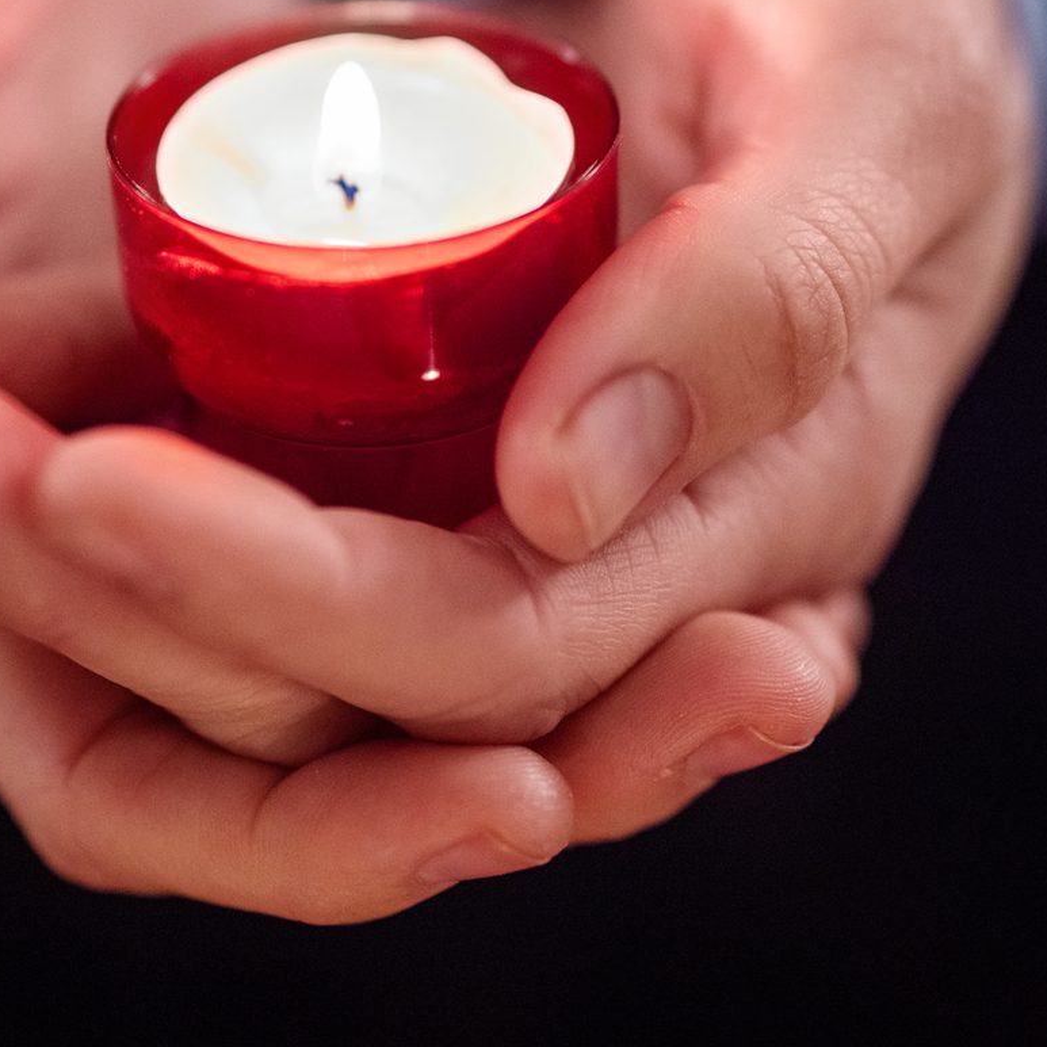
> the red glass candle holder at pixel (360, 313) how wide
2.0 inches
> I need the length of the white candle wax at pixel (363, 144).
1.6 inches
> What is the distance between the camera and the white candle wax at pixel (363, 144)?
10.9 inches
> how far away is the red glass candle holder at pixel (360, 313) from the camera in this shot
10.4 inches
